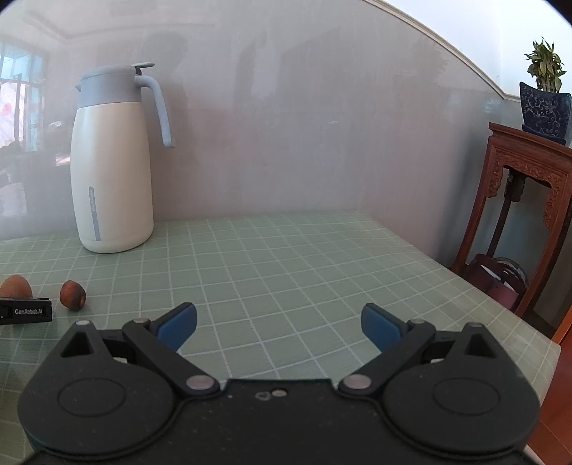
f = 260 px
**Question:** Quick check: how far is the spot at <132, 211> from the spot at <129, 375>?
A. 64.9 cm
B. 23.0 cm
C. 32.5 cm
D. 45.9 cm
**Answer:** C

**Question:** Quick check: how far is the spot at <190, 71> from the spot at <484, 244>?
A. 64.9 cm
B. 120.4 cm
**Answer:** B

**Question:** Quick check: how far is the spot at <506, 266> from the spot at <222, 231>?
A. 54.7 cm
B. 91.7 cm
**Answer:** B

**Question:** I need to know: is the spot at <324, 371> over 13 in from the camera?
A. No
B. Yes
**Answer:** A

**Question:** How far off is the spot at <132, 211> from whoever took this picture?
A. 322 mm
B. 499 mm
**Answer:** A

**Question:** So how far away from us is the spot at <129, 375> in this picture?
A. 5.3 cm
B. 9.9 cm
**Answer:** A

